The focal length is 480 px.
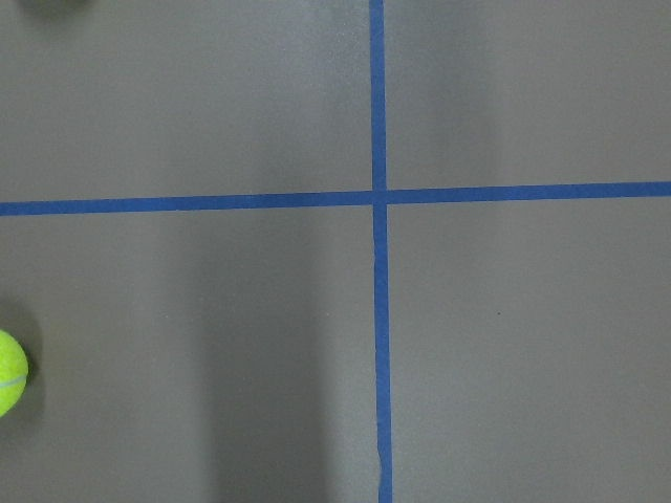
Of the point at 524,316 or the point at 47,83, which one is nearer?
the point at 524,316

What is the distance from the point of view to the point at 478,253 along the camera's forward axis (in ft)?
1.124

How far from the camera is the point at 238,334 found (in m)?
0.354

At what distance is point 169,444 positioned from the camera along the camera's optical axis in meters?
0.358

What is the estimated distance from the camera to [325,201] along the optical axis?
0.350 meters

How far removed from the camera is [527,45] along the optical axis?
340 mm

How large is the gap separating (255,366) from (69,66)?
265 mm

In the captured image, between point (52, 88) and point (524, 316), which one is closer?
point (524, 316)

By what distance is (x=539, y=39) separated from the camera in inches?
13.38

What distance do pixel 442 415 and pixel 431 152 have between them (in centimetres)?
18.8

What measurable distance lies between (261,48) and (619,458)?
1.270 feet

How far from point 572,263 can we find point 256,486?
0.912 ft

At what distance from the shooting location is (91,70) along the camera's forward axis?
1.188 ft

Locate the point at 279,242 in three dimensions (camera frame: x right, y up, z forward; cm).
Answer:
(-4.1, 0.5, 35.2)

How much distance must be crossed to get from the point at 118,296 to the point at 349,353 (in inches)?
6.95

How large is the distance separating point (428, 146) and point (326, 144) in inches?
2.87

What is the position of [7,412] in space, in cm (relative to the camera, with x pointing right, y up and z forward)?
(-24.9, -12.4, 36.5)

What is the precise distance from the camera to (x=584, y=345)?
0.338 meters

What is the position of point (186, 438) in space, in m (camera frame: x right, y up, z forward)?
(-0.110, -0.140, 0.357)

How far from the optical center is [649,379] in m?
0.335
